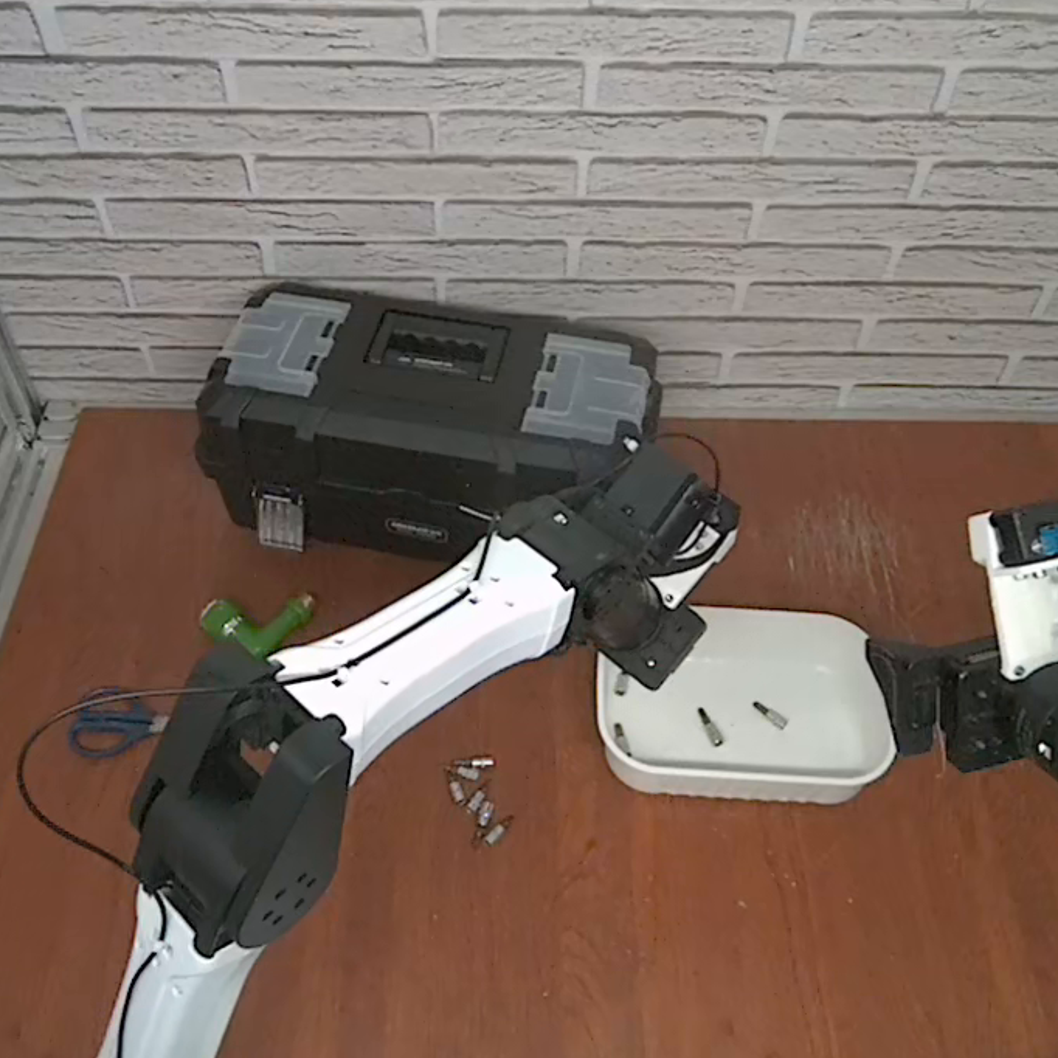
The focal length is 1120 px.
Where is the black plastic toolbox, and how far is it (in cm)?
(444, 419), 98.2 cm
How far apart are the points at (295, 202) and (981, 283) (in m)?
0.685
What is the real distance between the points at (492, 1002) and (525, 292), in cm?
66.7
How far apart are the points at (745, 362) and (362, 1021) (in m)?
0.757
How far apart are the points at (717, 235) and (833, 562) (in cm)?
34.0
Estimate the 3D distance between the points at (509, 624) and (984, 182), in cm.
72.6
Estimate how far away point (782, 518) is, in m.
1.133
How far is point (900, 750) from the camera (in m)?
0.638
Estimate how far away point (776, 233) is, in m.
1.092
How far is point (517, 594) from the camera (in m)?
0.622
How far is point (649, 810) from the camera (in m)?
0.939
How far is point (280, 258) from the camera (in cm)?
111.4
